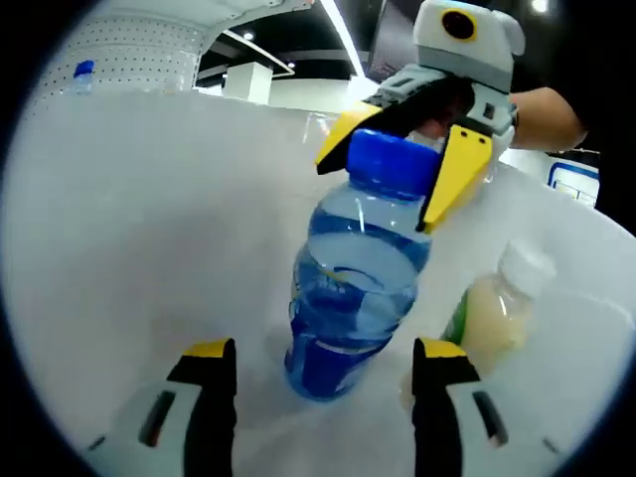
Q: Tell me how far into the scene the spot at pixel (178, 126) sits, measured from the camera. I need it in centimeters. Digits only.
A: 8
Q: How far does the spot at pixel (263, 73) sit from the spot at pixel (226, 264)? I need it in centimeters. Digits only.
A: 489
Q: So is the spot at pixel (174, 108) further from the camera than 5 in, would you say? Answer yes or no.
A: no
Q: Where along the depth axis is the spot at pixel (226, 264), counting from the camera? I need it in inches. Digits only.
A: 5
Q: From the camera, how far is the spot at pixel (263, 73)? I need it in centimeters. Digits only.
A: 323
